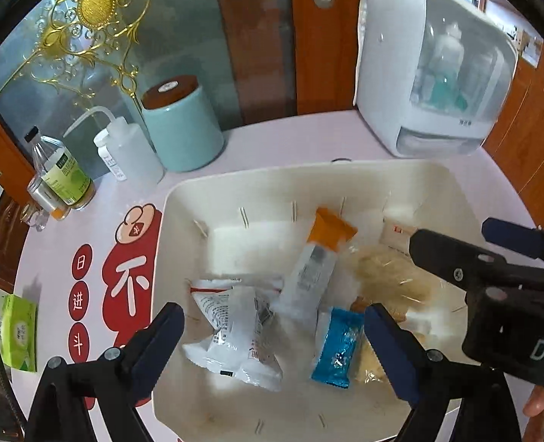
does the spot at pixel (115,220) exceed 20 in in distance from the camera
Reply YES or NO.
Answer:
NO
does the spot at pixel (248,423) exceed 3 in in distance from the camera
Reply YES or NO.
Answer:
YES
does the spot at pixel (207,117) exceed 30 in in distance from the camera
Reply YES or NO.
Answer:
NO
